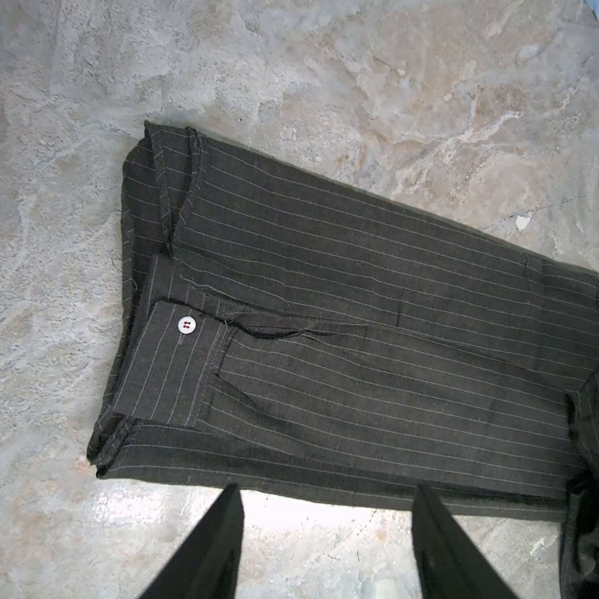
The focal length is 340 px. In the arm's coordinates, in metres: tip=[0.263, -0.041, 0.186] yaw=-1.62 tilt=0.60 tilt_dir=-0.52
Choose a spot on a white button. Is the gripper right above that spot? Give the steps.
White button: pixel (188, 323)
Going straight down, the gripper lands at: (255, 392)
Offset right in the picture: about -0.049 m
Offset up in the picture: about 0.050 m
Picture right, in the arm's axes = (cos(yaw), sin(yaw)) = (cos(-1.62), sin(-1.62)) = (-0.049, -0.999)
Picture up, in the arm's axes = (-sin(yaw), cos(yaw)) = (0.999, -0.049)
Move = offset right * picture right + offset up * picture up = -0.049 * (-0.049, -0.999) + 0.050 * (0.999, -0.049) = (0.052, 0.047) m
Goal = tip + move = (0.263, -0.041) + (0.052, 0.047) = (0.315, 0.006) m
Length of the move = sqrt(0.052^2 + 0.047^2) = 0.070 m
Lined up (within 0.02 m)? 0.070 >= 0.02, so no
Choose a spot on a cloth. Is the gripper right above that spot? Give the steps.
Cloth: pixel (388, 356)
Going straight down, the gripper lands at: (255, 392)
Offset right in the picture: about 0.115 m
Offset up in the picture: about 0.024 m
Picture right, in the arm's axes = (cos(yaw), sin(yaw)) = (cos(-1.62), sin(-1.62)) = (-0.049, -0.999)
Picture up, in the arm's axes = (-sin(yaw), cos(yaw)) = (0.999, -0.049)
Move = offset right * picture right + offset up * picture up = 0.115 * (-0.049, -0.999) + 0.024 * (0.999, -0.049) = (0.018, -0.116) m
Goal = tip + move = (0.263, -0.041) + (0.018, -0.116) = (0.281, -0.157) m
Length of the move = sqrt(0.018^2 + (-0.116)^2) = 0.117 m
Lined up (within 0.02 m)? 0.117 >= 0.02, so no
